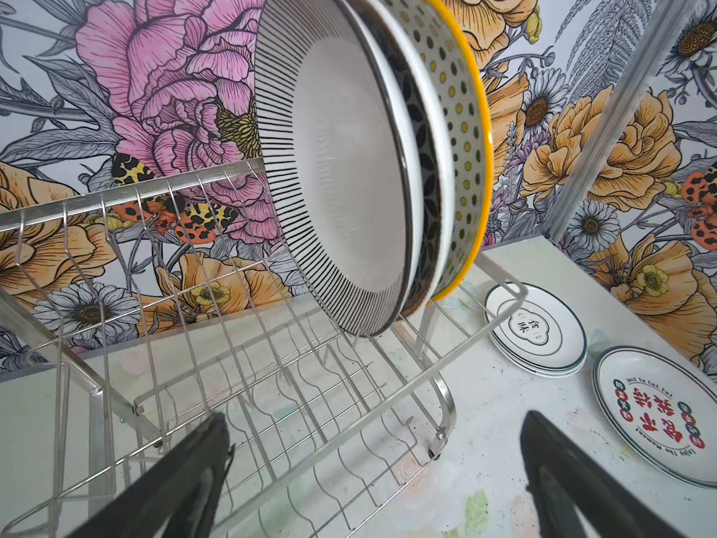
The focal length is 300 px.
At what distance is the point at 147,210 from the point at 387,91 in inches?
17.48

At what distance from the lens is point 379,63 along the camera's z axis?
0.373ft

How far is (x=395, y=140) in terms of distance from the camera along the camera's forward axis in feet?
0.380

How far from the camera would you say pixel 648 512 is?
2.33 inches

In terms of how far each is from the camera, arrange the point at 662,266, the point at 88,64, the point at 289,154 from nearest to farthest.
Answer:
the point at 289,154, the point at 88,64, the point at 662,266

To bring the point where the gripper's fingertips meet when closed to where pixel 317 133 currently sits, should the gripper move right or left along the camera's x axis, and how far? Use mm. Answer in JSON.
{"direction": "left", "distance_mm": 35}

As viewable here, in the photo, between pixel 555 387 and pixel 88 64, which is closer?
pixel 88 64

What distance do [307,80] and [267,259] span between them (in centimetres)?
38.4

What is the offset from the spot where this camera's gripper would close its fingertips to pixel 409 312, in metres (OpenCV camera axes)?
(0.026, -0.024, 0.086)

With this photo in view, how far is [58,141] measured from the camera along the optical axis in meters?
0.358

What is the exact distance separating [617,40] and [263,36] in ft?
2.192

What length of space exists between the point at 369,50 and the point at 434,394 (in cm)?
47.1

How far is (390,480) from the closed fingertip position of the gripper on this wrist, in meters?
0.379

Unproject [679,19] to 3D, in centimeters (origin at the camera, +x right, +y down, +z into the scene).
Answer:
(56.7, -41.0, 48.6)

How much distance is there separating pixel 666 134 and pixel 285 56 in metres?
0.737

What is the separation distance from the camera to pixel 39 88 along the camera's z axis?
326 mm

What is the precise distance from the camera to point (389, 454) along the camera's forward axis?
0.426 m

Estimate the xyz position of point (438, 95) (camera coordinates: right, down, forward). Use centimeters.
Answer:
(3.7, -7.5, 13.5)

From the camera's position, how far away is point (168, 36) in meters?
0.331

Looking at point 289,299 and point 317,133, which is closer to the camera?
point 317,133

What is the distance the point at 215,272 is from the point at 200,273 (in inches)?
0.93

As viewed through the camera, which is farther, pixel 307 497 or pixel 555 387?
pixel 555 387

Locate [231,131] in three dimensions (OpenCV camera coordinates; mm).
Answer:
(-166, -171, 407)

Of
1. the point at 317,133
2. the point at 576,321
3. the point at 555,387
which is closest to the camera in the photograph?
the point at 317,133

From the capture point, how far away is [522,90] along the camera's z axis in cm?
51.3

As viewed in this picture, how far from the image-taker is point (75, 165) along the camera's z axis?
37.8cm

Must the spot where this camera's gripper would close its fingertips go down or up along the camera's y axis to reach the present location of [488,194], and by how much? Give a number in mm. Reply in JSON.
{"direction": "up", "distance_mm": 82}
